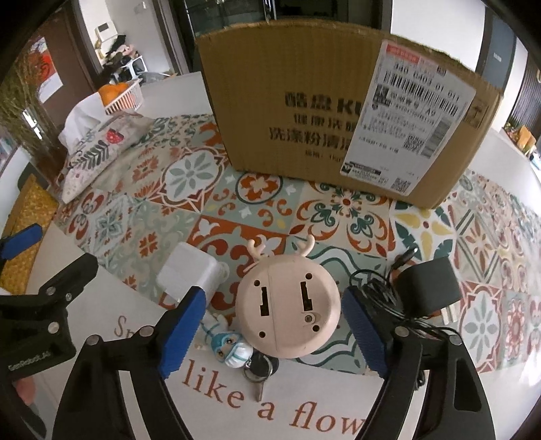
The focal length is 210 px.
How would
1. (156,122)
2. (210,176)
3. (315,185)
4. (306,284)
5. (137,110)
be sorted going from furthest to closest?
(137,110), (156,122), (210,176), (315,185), (306,284)

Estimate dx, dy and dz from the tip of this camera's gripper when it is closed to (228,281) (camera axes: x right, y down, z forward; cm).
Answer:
(-3.9, 0.4, 4.1)

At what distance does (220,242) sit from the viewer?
188mm

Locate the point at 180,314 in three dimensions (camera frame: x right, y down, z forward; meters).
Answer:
(-0.042, 0.037, 0.083)

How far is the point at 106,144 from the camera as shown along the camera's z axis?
25.4 cm

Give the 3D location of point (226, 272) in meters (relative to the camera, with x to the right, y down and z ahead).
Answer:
(-0.040, 0.034, 0.174)

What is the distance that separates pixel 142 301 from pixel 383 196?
268 mm

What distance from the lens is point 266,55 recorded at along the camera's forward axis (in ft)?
0.331

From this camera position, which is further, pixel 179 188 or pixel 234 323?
pixel 179 188

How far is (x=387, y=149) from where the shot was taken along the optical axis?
0.457ft

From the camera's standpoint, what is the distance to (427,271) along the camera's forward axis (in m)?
0.127

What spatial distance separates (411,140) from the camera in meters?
0.123

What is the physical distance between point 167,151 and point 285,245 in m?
0.237

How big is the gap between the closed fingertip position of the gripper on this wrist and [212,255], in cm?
8.0

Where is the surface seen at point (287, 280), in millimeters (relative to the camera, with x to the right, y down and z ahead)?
(9, 30, 130)

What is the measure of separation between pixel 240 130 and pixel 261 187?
0.213 ft

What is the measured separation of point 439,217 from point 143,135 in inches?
18.99

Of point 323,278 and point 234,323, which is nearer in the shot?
point 323,278

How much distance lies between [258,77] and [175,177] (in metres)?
0.170

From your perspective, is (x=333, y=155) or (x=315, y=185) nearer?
(x=333, y=155)

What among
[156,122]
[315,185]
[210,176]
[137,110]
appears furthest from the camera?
[137,110]

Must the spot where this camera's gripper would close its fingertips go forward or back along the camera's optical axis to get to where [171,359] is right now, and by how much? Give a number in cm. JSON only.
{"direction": "back", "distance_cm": 6.6}

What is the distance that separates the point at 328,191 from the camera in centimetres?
20.6

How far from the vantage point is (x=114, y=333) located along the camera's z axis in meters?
0.151

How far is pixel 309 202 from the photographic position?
0.656 ft

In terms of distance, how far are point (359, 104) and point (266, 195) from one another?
12.5cm

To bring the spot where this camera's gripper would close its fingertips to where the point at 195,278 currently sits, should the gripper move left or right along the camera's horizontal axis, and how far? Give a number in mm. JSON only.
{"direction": "left", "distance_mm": 58}
